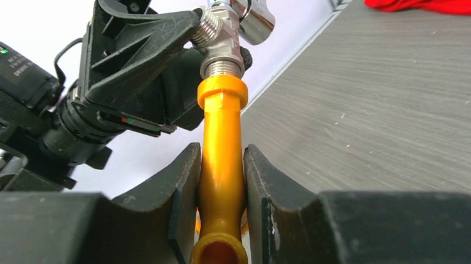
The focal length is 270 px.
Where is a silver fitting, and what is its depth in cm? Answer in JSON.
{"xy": [216, 37], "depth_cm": 14.7}
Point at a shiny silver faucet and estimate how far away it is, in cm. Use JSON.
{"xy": [247, 4], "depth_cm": 18.9}
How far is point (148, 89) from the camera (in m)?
0.204
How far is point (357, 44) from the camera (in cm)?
57.0
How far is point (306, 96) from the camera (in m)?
0.554
